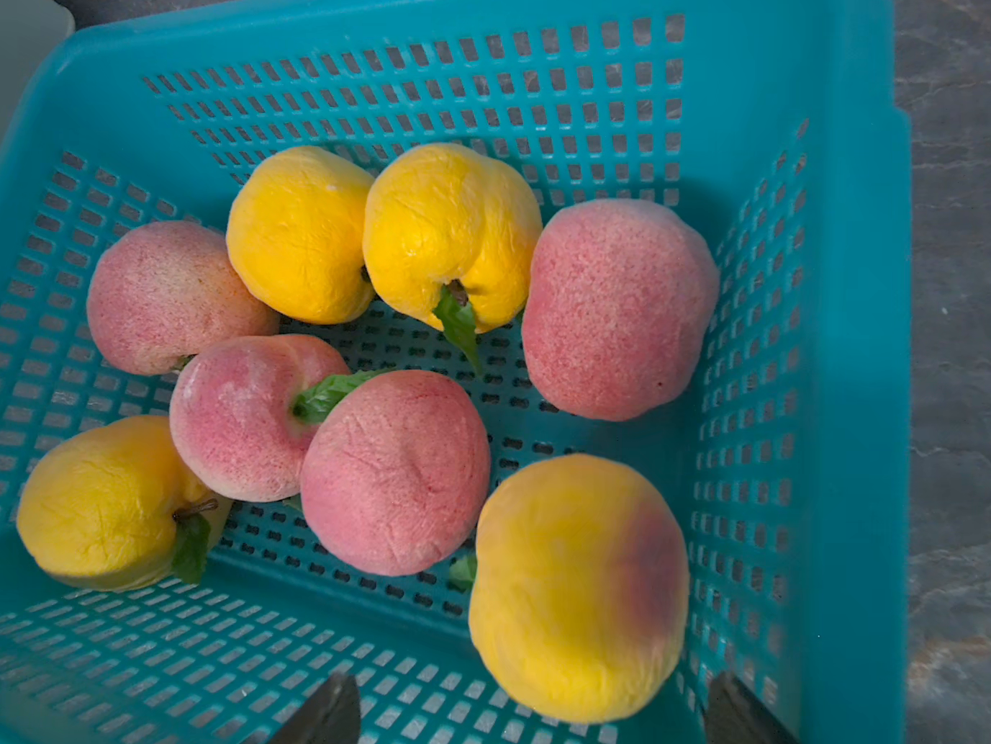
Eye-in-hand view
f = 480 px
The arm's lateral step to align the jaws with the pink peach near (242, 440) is 5 in left.
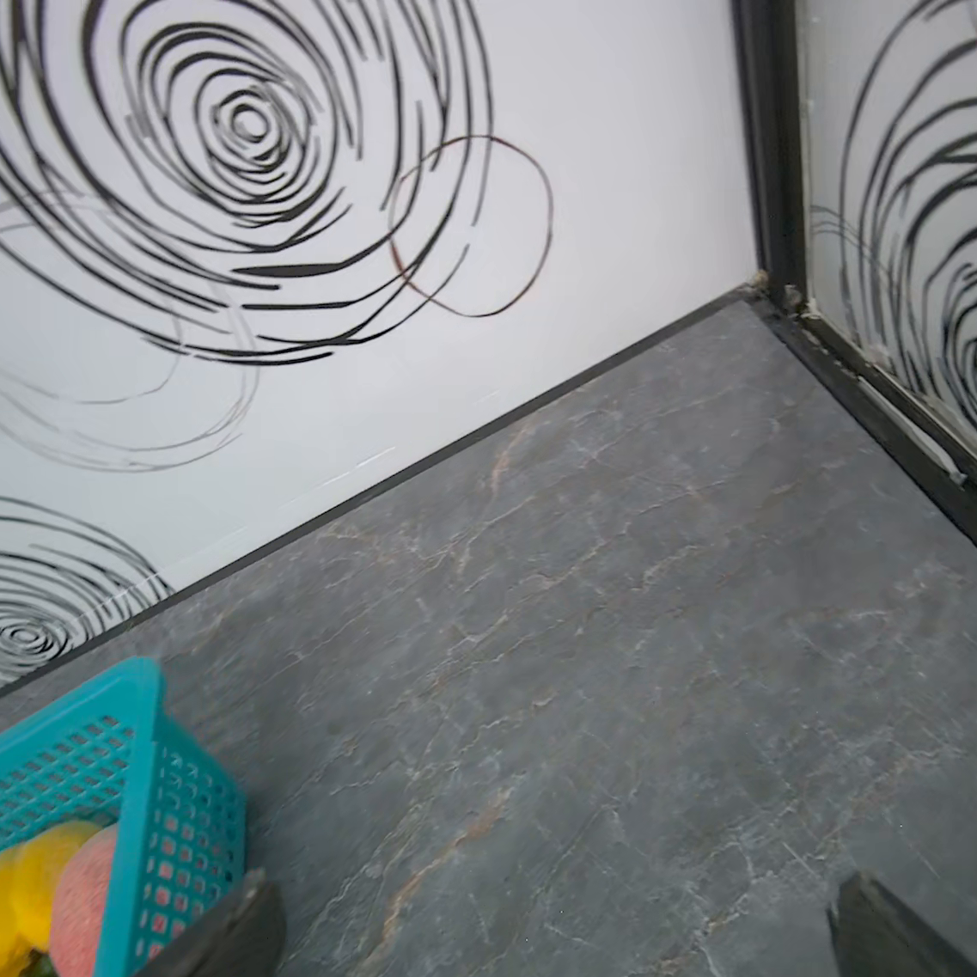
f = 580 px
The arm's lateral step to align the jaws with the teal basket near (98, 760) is 11 in left.
